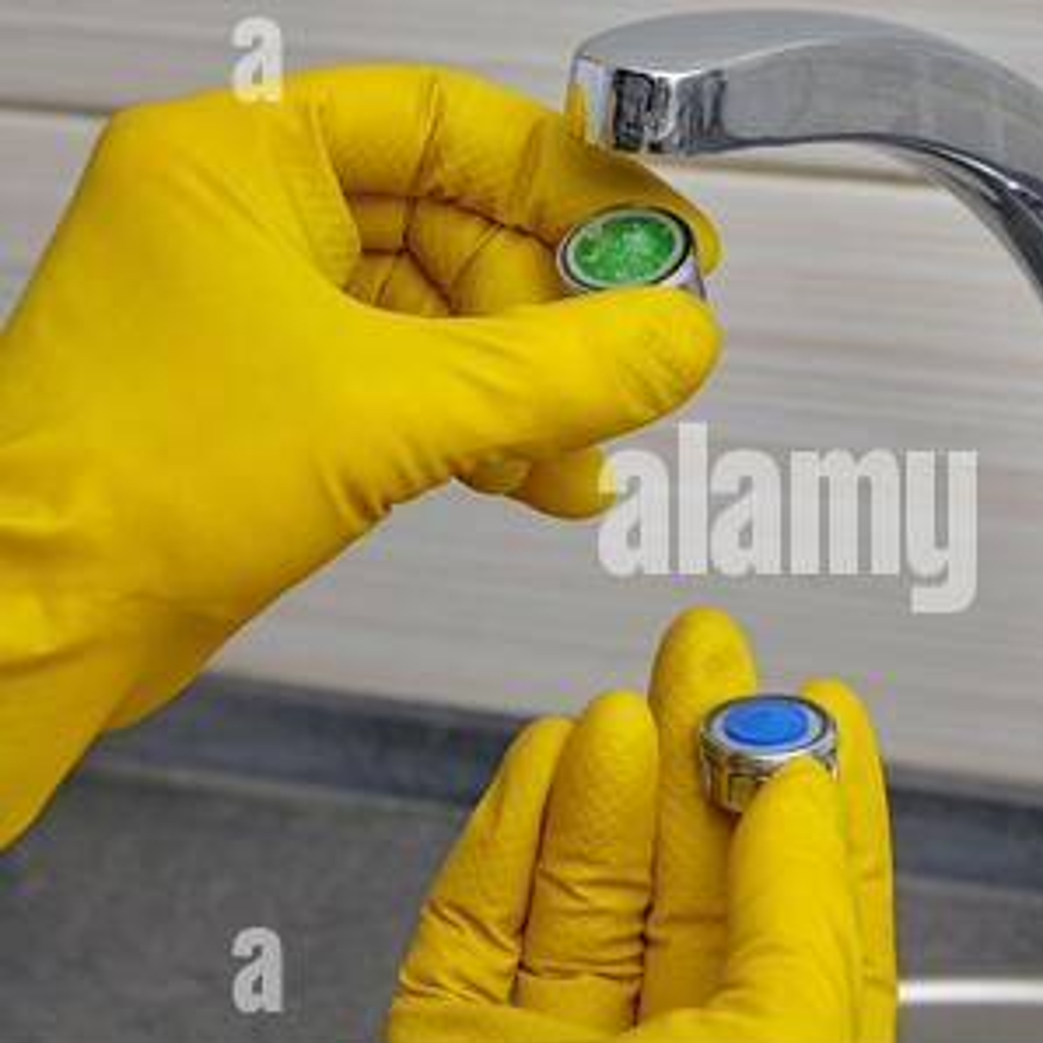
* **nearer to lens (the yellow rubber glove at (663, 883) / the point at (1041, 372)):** The yellow rubber glove at (663, 883).
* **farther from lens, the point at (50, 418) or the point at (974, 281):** The point at (974, 281).
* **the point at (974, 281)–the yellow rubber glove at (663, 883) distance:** 0.170 meters.
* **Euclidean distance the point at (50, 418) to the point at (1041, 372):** 0.220 meters.
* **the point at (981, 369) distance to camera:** 0.854 meters.
